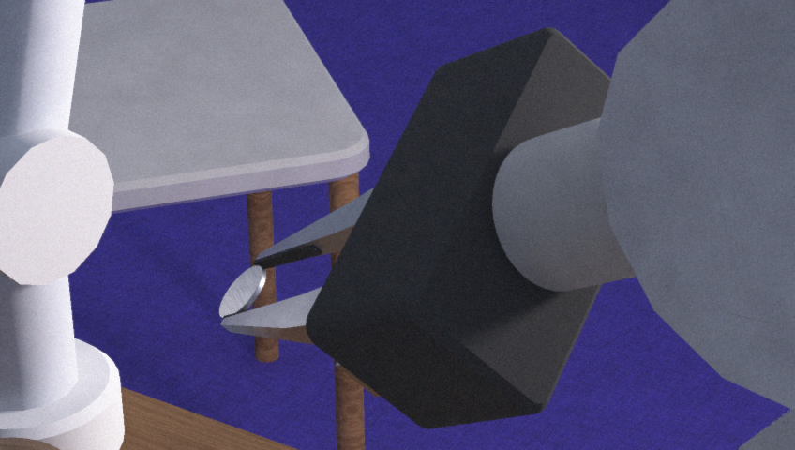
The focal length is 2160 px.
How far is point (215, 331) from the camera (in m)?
2.561
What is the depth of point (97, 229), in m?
0.890
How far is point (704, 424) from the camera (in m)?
2.379
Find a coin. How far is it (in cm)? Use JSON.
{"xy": [243, 291], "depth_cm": 80.3}
